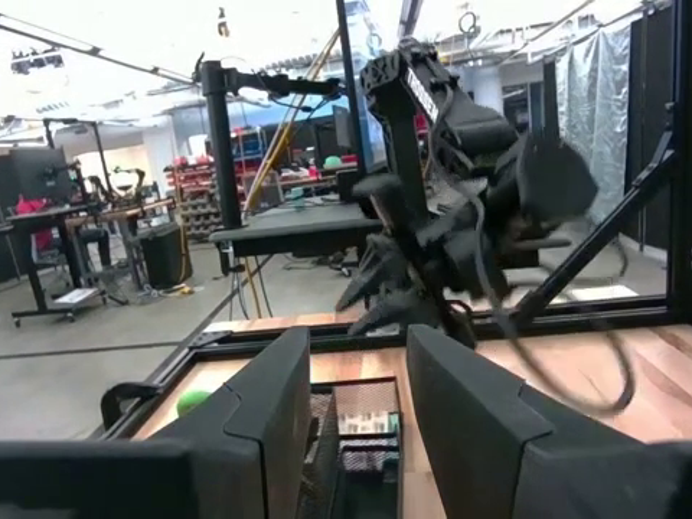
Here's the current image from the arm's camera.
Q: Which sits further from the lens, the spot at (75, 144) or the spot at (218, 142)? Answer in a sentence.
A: The more distant is the spot at (75, 144).
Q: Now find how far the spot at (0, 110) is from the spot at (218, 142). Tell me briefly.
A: Looks like 16.5 ft.
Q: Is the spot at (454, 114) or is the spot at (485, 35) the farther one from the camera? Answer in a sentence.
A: It's the spot at (485, 35).
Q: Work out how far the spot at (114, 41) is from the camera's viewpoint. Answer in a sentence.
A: I'd estimate 13.8 ft.
